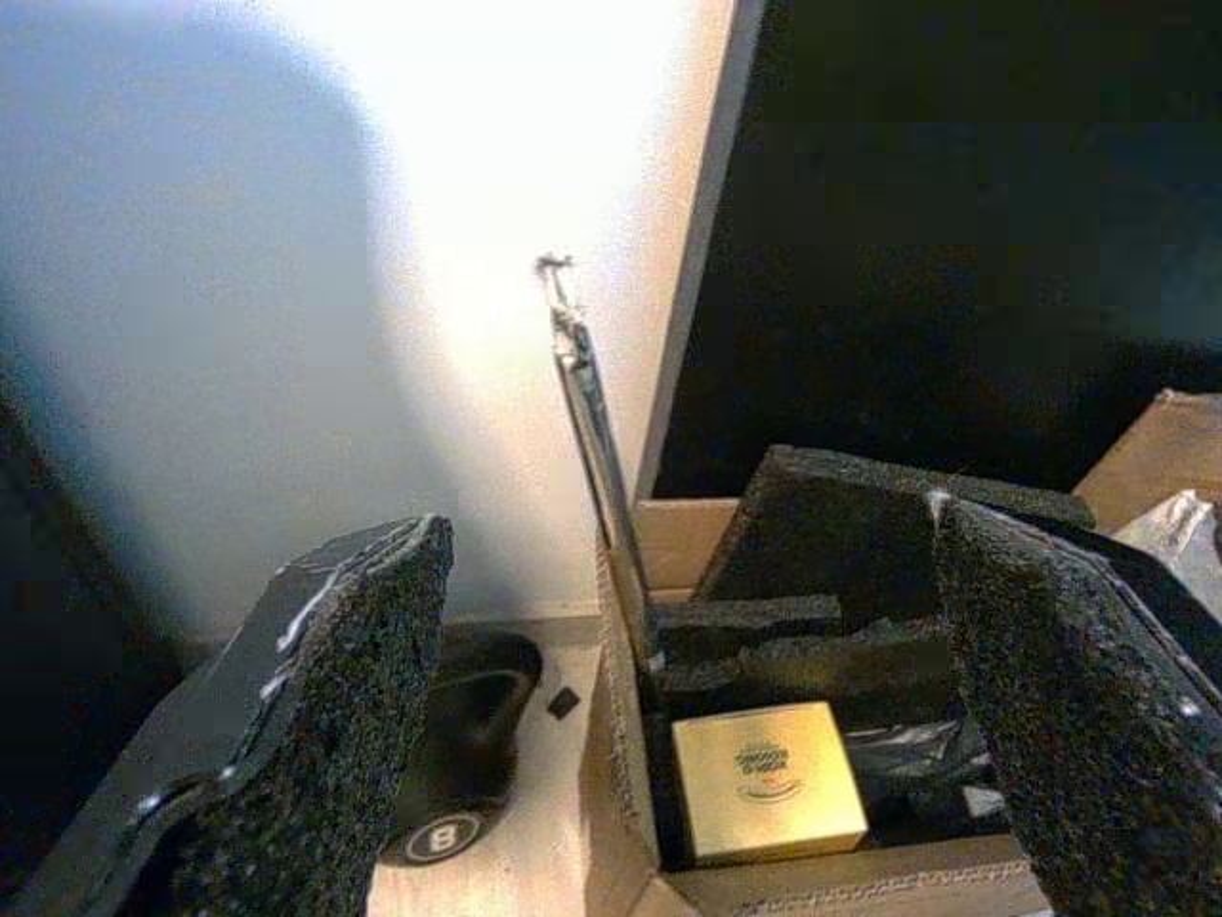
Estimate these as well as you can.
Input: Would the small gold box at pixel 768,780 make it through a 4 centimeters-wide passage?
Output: No
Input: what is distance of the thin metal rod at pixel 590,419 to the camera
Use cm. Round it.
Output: 38 centimeters
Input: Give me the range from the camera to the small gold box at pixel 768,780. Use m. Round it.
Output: 0.42 meters
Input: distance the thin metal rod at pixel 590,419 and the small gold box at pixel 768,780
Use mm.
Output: 221 millimeters
